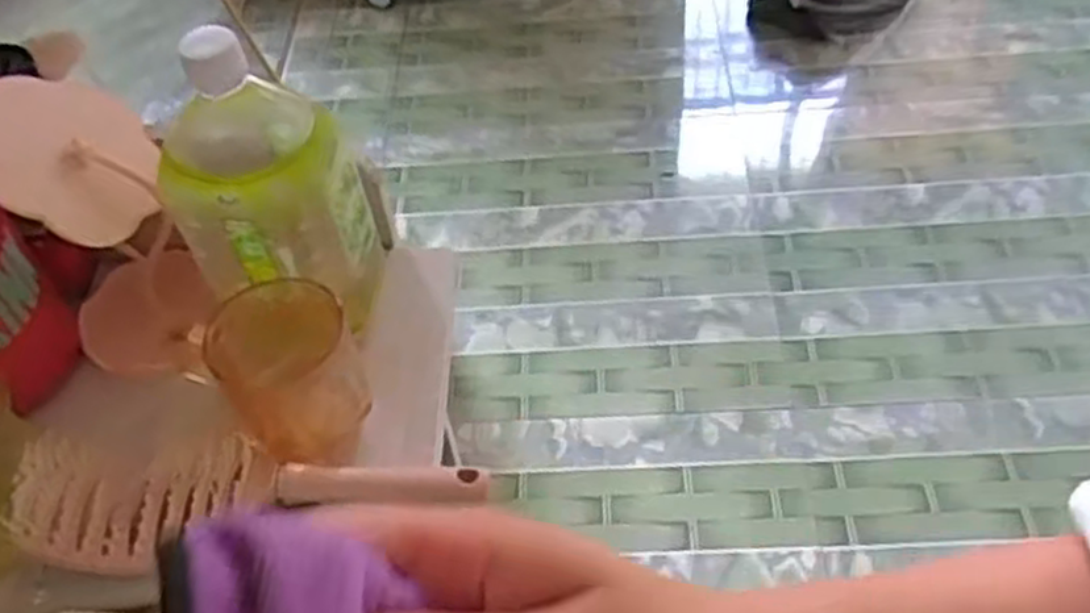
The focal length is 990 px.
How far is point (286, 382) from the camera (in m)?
0.51
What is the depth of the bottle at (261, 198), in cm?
55.9
